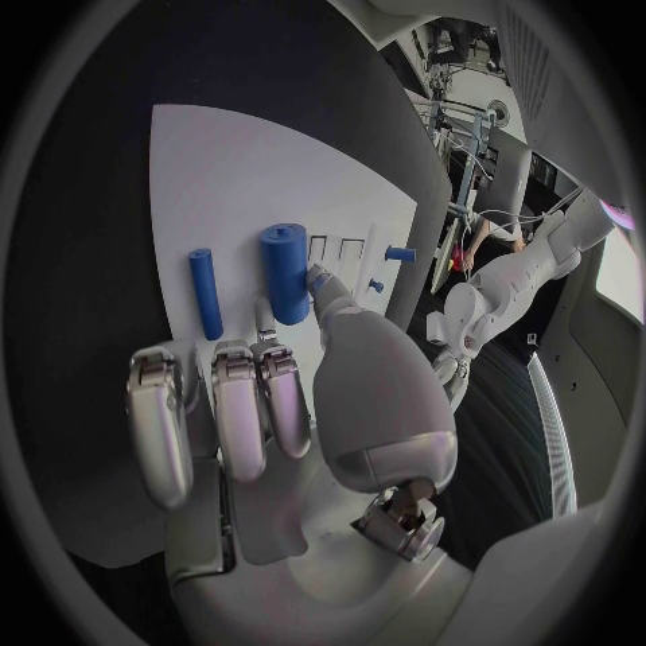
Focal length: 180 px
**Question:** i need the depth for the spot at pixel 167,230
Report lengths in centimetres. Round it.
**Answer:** About 8 cm.

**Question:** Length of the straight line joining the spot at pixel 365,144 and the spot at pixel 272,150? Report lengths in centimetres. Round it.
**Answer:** ~12 cm

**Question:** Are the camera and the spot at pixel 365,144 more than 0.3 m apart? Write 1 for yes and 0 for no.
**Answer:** 0

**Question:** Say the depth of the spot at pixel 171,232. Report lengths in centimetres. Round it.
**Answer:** Estimated at 8 cm.

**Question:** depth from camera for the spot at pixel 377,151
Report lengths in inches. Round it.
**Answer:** Estimated at 7 in.

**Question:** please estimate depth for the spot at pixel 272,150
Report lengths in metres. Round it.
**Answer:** 0.10 m, roughly.

